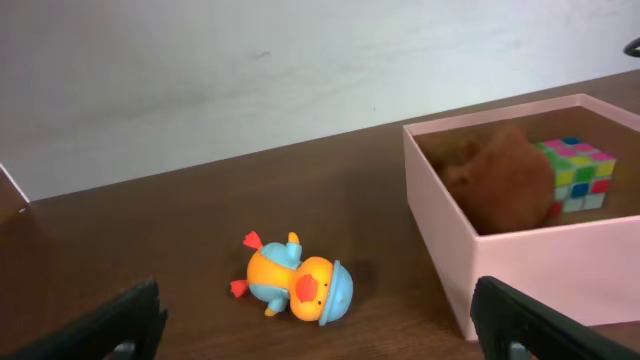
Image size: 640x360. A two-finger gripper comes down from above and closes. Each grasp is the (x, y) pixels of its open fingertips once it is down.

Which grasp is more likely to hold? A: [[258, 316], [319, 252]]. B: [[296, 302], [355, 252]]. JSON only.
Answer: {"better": "A", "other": "finger_hits_object"}

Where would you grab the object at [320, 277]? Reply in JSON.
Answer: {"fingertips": [[259, 315], [318, 255]]}

